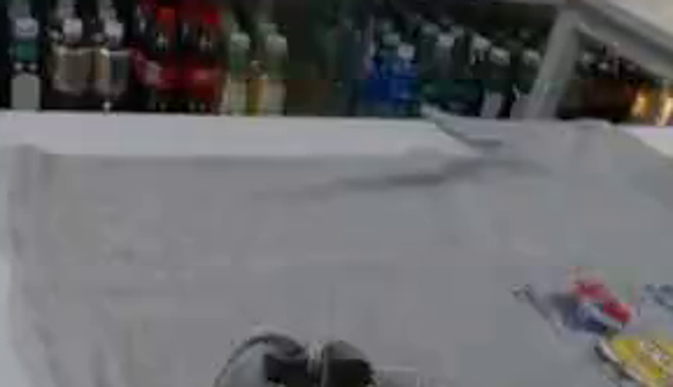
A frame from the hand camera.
Query: For the log: distance between pixel (634, 311) and pixel (590, 285)? Measure in centimeters.
Result: 2.8
Query: depth from camera for pixel (357, 292)
Measure in centimeters.
Result: 40.9
Query: How much farther than pixel (108, 294) is pixel (590, 285) from the camera? Measure in centimeters.
Result: 10.4
